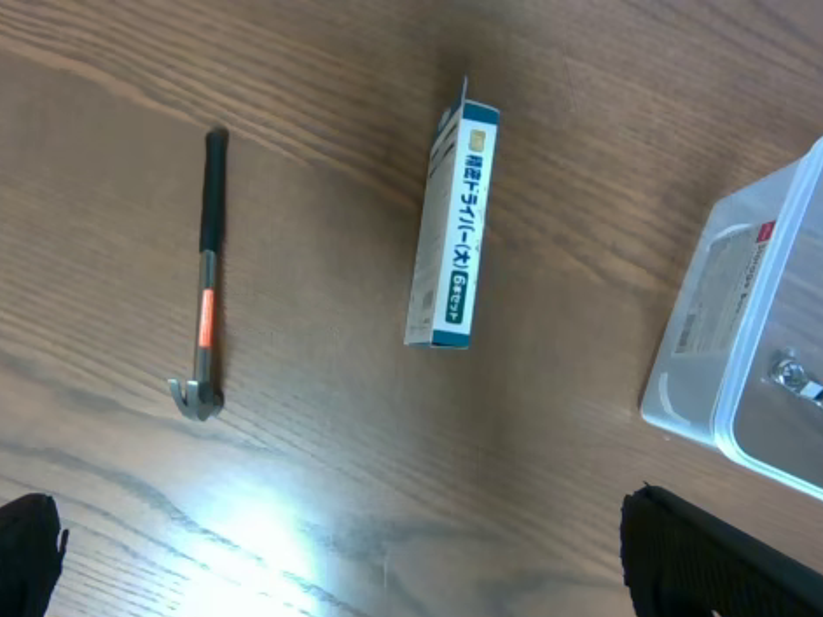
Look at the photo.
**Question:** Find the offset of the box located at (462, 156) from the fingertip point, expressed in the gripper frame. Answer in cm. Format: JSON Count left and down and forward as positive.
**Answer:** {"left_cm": -6.4, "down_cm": -1.4, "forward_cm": 24.1}

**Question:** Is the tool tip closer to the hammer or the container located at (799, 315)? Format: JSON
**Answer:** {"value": "hammer"}

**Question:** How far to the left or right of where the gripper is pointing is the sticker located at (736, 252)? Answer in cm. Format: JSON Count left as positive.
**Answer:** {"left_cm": -23.7}

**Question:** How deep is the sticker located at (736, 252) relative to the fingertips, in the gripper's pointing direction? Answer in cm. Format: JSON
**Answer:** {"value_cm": 25.1}

